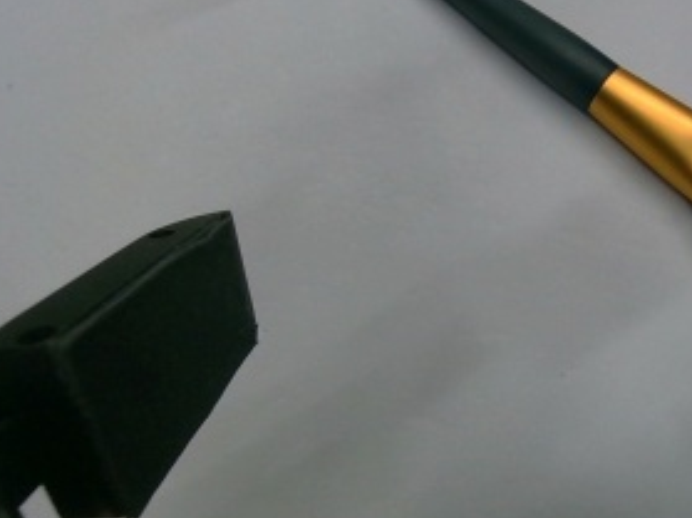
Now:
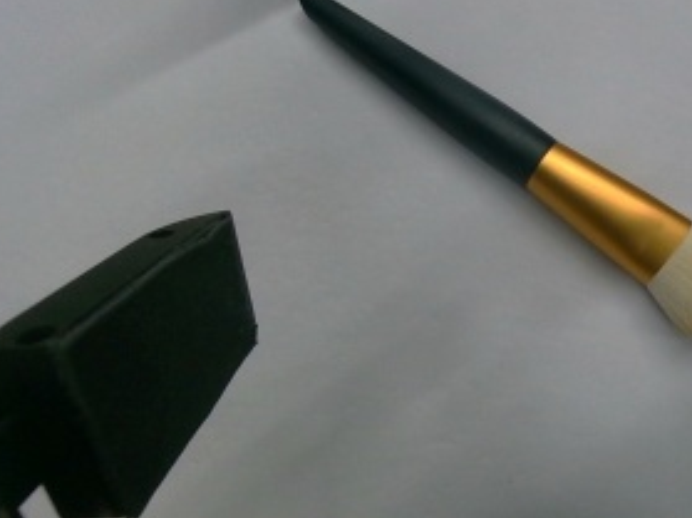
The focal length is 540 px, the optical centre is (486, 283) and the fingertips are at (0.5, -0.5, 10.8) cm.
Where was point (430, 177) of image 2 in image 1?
[495, 98]
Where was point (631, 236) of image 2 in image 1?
[686, 157]
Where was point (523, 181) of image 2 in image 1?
[585, 106]
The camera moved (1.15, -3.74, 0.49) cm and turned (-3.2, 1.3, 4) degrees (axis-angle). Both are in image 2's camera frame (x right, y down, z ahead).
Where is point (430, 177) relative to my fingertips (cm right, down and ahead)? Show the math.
In image 1: (495, 98)
Lens distortion: small
Corrected for the turn = (495, 98) rotated by (3.2, -1.3, -4) degrees = (469, 64)
Disparity in y = 64 - 177 = -113 px
Pixels from centre = 64 - 283 = -219 px
Depth = (focal length * move down - pixels from centre * move ahead) / disparity = (540 * (-3.74) - (-219) * 0.49) / (-113) = (-2019.6 - (-107.31)) / (-113) = -1912.29 / (-113) = 16.9 cm
Right of the camera = (x - centre x) * depth / focal length = (430 - 486) * 16.9 / 540 = -1.8 cm
Down from the camera = (y - centre y) * depth / focal length = (177 - 283) * 16.9 / 540 = -3.3 cm
From the fingertips = (right, down, depth) - fingertips = (-1.8, -3.3, 16.9) - (0.5, -0.5, 10.8) = (-2.3, -2.8, 6.1) cm
Between the fingers? no
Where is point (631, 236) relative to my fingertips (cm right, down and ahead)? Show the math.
In image 1: (686, 157)
Lens distortion: small
Corrected for the turn = (686, 157) rotated by (3.2, -1.3, -4) degrees = (665, 112)
Disparity in y = 112 - 236 = -124 px
Pixels from centre = 112 - 283 = -171 px
Depth = (focal length * move down - pixels from centre * move ahead) / disparity = (540 * (-3.74) - (-171) * 0.49) / (-124) = (-2019.6 - (-83.79)) / (-124) = -1935.81 / (-124) = 15.6 cm
Right of the camera = (x - centre x) * depth / focal length = (631 - 486) * 15.6 / 540 = 4.2 cm
Down from the camera = (y - centre y) * depth / focal length = (236 - 283) * 15.6 / 540 = -1.4 cm
From the fingertips = (right, down, depth) - fingertips = (4.2, -1.4, 15.6) - (0.5, -0.5, 10.8) = (3.7, -0.9, 4.8) cm
Between the fingers? no
